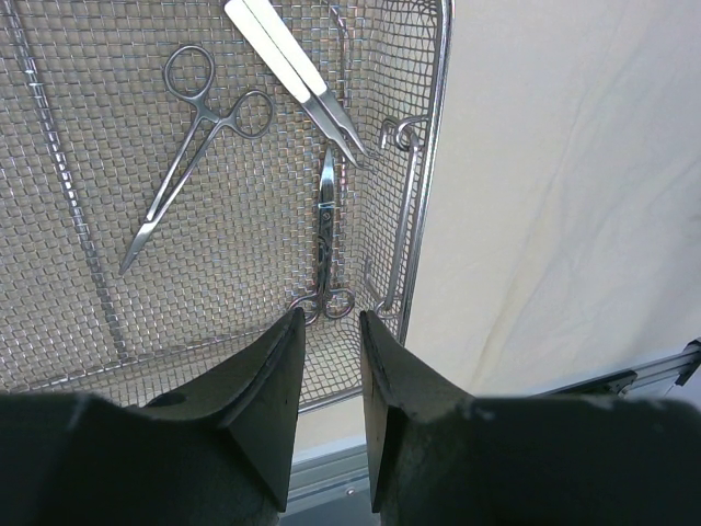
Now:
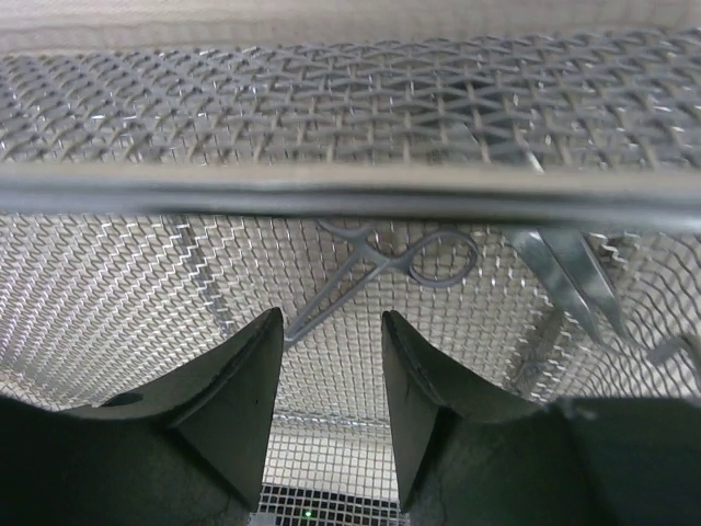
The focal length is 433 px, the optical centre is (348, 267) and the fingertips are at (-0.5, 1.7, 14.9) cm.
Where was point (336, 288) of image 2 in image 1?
[184, 159]
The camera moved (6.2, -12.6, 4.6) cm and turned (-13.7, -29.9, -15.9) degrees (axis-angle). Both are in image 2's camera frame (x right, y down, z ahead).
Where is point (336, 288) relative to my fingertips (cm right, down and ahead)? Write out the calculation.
Same point in image 1: (184, 159)
Lens distortion: small
Without the rotation = (184, 159) rotated by (13.7, 29.9, 15.9) degrees = (465, 33)
Shift in y = 33 − 288 = -255 px
Pixels from centre = 33 − 267 = -234 px
Depth = (focal length × move down − pixels from centre × move ahead) / shift = (433 × (-12.6) − (-234) × 4.6) / (-255) = (-5455.8 − (-1076.4)) / (-255) = -4379.4 / (-255) = 17.2 cm
Right of the camera = (x − centre x) × depth / focal length = (336 − 348) × 17.2 / 433 = -0.5 cm
Down from the camera = (y − centre y) × depth / focal length = (288 − 267) × 17.2 / 433 = 0.8 cm
From the fingertips = (right, down, depth) − fingertips = (-0.5, 0.8, 17.2) − (-0.5, 1.7, 14.9) = (0.0, -0.9, 2.3) cm
Is that point where the fingertips would close? no
